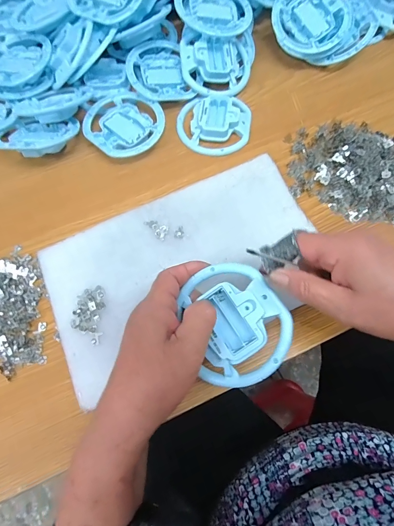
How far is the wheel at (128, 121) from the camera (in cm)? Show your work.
Edge pixels: (82, 124), (165, 124)
Physical span ≈ 11.2 cm
Span in the image = 165 − 82 = 83 px
Focal length ≈ 310 px
Depth = focal length × physical span ÷ span in the image = 310 × 11.2 ÷ 83 = 41.8 cm
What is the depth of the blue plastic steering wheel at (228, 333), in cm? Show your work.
Edge pixels: (234, 262), (234, 388)
Physical span ≈ 10.7 cm
Span in the image = 388 − 262 = 126 px
Depth = focal length × physical span ÷ span in the image = 310 × 10.7 ÷ 126 = 26.3 cm
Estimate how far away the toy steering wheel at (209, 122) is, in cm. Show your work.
Edge pixels: (176, 124), (251, 124)
Physical span ≈ 10.0 cm
Span in the image = 251 − 176 = 75 px
Depth = focal length × physical span ÷ span in the image = 310 × 10.0 ÷ 75 = 41.3 cm
